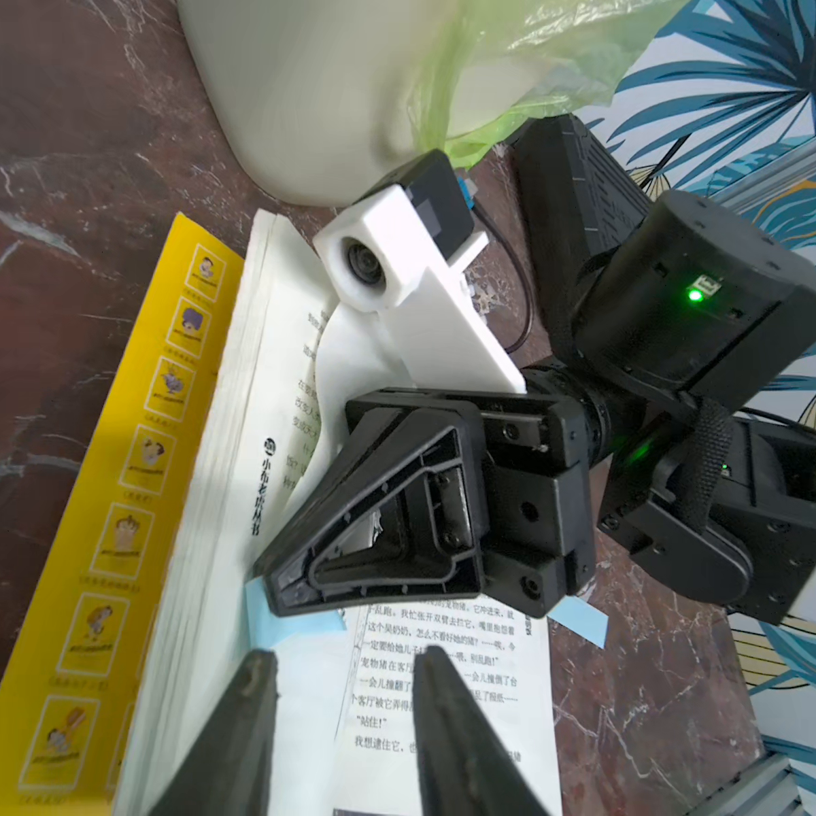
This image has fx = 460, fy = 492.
gap between jaw tips and the yellow cover at (47, 760)? Give it in mm. Return JSON. -> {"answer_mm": 101}
the depth at the blue sticky note at (583, 624)? Give it in mm. Return JSON. -> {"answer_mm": 401}
Which way should the end effector shift to line up with the blue sticky note at (583, 624), left or right? Return JSON. -> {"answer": "right"}
